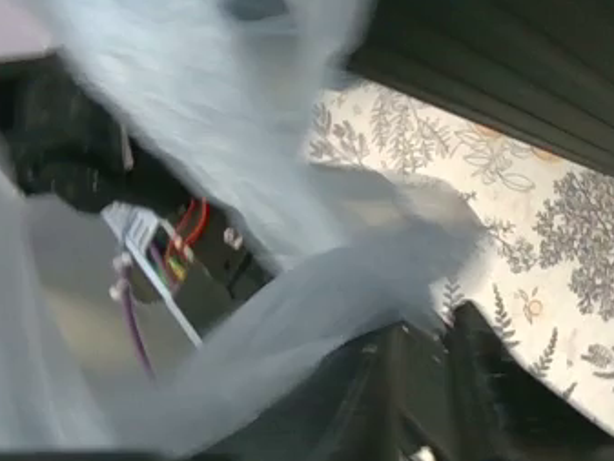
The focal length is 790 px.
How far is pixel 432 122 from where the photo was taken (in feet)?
1.497

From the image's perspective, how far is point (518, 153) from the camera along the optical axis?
1.347 feet

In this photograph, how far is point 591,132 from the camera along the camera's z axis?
0.249m

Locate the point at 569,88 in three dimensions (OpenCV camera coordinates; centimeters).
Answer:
(7.4, -4.0, 21.4)

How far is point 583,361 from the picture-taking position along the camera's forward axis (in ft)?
1.188

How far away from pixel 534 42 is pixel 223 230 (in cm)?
39.3

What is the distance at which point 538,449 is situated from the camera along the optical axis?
77 millimetres

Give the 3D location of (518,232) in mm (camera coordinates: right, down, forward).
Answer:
(111, 1, 402)

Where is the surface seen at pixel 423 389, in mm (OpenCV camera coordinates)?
(64, 86, 423)

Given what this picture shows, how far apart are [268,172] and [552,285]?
271 mm

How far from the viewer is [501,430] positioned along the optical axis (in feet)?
0.273

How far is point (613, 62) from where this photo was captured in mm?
204

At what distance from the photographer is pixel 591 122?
241 mm

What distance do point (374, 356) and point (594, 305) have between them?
0.281 metres

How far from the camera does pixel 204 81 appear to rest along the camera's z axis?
0.146m
